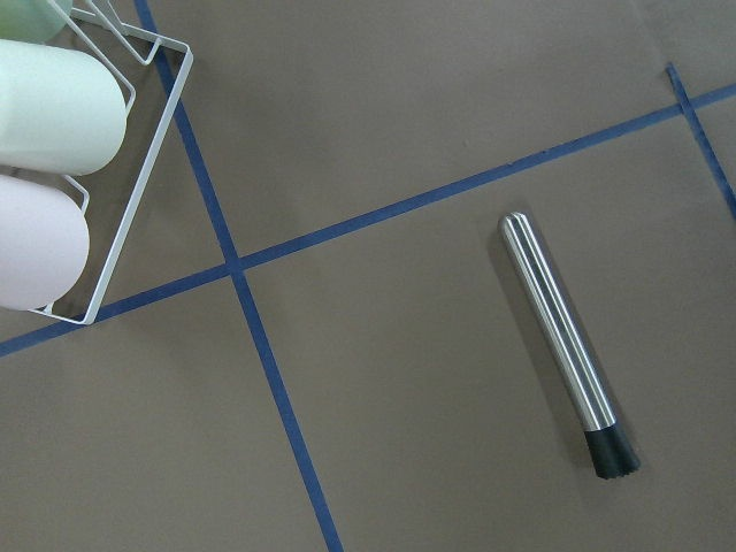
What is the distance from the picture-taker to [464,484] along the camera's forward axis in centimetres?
39.9

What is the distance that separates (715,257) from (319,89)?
1.160ft

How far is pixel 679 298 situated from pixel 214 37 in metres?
0.431

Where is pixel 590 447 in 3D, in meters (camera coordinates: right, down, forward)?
(0.167, 0.127, 0.402)

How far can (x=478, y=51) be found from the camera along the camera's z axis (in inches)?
17.66

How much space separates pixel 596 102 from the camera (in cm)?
45.0

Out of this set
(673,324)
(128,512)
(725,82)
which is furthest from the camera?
(725,82)

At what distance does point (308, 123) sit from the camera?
42.8 centimetres

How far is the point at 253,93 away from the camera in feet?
1.403

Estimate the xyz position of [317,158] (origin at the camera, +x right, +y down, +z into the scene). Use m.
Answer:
(-0.040, -0.096, 0.425)

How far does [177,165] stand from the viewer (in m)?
0.415

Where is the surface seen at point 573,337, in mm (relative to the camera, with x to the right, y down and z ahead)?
(157, 45, 410)

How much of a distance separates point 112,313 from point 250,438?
0.138m

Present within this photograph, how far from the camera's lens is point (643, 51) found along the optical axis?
0.461 metres

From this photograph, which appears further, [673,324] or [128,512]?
[673,324]

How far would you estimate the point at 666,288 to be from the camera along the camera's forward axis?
0.433 meters

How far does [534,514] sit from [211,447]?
0.245 m

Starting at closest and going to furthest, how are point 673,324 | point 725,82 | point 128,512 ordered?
point 128,512
point 673,324
point 725,82

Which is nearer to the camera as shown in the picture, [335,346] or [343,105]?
[335,346]

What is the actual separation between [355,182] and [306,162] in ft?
0.138

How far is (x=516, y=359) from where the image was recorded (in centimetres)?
41.6

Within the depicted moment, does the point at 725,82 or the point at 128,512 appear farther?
the point at 725,82

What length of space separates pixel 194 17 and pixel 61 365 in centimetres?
29.0
